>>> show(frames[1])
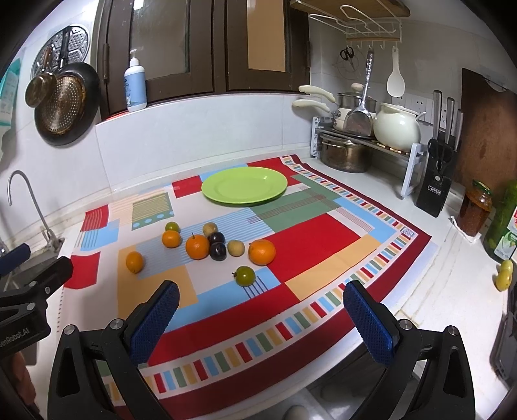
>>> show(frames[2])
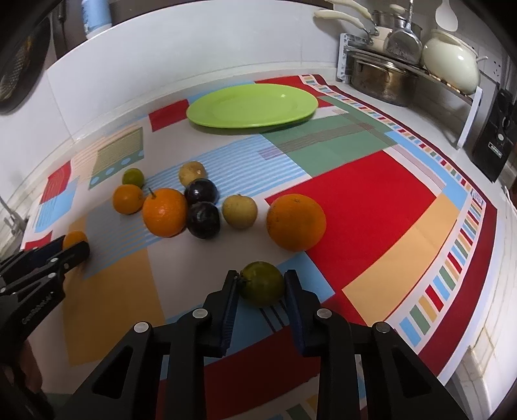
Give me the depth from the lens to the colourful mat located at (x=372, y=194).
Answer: approximately 17.0 cm
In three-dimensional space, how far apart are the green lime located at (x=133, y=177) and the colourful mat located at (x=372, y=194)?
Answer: approximately 24.5 cm
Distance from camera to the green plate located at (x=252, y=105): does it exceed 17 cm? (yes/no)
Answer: yes
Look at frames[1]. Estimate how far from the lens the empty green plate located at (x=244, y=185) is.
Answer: approximately 50.3 cm
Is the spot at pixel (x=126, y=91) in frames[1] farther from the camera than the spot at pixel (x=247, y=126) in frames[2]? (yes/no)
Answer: yes
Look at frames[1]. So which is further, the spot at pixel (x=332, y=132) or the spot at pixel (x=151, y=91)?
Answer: the spot at pixel (x=332, y=132)
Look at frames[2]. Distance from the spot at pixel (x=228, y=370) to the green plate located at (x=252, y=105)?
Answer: approximately 35.0 cm
